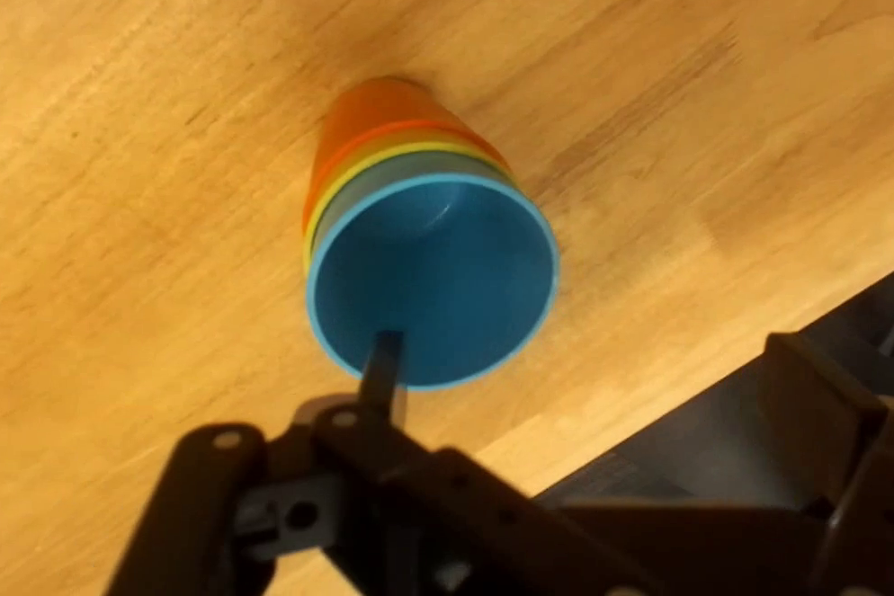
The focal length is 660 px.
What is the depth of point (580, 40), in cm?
29.5
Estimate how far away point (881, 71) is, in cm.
34.0
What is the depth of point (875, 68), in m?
0.338
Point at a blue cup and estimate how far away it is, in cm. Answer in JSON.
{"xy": [436, 251], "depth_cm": 26.8}
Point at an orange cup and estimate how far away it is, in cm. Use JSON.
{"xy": [388, 104], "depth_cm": 23.8}
